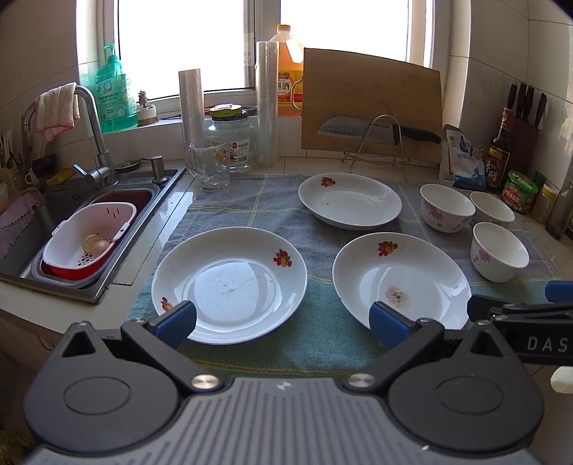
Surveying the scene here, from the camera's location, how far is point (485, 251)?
0.968 feet

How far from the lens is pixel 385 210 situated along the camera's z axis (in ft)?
1.452

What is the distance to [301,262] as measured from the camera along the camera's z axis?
1.015ft

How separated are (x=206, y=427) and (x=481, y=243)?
45.9 centimetres

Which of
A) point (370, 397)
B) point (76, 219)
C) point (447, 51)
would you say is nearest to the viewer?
point (370, 397)

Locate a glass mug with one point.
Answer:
[211,165]

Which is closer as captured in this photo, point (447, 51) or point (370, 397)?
point (370, 397)

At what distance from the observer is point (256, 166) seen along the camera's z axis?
0.615 m

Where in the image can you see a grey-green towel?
[287, 211]

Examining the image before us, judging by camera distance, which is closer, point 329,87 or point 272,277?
point 272,277

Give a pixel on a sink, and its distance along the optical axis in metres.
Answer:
[72,229], 0.450 metres

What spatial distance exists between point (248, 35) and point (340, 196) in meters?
0.549

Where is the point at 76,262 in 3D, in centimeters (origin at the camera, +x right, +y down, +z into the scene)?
(-44.3, 4.8, 44.3)

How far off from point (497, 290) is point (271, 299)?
1.098 ft

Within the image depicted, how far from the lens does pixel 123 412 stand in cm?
4.2

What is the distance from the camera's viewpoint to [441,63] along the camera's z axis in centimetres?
55.4

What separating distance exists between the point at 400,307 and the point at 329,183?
0.295m

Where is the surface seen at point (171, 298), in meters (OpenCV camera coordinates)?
(-0.130, 0.067, 0.284)

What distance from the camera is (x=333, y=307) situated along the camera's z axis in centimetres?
29.8

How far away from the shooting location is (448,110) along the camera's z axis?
62.1cm
